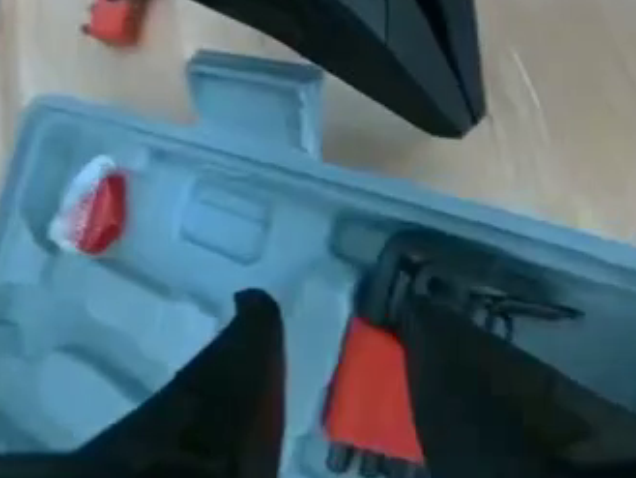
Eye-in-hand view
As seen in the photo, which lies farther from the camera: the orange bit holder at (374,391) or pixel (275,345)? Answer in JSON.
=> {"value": "orange bit holder at (374,391)"}
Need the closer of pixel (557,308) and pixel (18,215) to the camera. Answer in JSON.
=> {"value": "pixel (557,308)"}
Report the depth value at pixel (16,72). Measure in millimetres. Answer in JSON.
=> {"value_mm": 259}
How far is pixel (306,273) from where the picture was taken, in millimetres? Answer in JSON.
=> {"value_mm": 156}
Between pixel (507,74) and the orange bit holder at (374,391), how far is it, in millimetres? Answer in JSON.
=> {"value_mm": 81}
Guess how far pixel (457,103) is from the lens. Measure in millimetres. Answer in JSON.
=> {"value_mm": 132}
